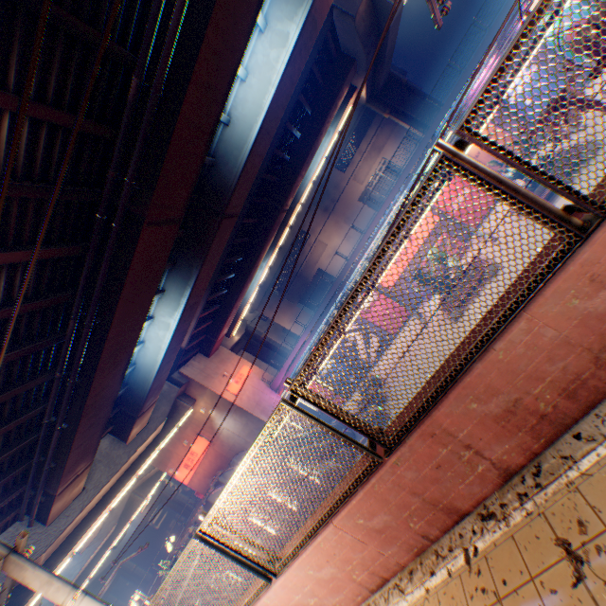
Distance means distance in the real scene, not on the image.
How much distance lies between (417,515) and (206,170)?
1432 centimetres

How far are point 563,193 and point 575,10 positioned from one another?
27.8m

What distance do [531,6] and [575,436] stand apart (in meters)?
4.71

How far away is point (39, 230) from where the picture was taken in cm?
802

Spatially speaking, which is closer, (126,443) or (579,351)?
(579,351)

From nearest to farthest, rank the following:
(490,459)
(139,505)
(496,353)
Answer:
1. (496,353)
2. (490,459)
3. (139,505)

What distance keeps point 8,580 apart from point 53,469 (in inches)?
472

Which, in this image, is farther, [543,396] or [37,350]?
[37,350]

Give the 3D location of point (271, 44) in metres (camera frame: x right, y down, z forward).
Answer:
(-1.22, -9.98, 11.68)

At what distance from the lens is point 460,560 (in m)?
2.93

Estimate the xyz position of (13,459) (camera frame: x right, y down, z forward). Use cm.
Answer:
(-1184, 642, 1241)

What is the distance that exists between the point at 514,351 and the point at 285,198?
23597 mm

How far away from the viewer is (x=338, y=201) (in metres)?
43.8

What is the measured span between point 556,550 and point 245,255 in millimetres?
25638

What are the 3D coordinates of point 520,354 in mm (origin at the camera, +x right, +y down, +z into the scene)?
(1793, 426, 2500)

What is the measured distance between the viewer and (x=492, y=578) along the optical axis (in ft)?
8.44

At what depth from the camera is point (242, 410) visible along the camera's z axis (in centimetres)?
2700

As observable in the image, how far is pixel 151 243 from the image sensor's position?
32.7 ft

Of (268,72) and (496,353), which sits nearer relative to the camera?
(496,353)

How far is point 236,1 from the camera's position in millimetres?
7578

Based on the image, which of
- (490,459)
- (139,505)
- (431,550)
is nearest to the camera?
(490,459)

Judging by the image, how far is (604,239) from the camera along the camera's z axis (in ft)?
7.05

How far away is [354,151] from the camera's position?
138ft
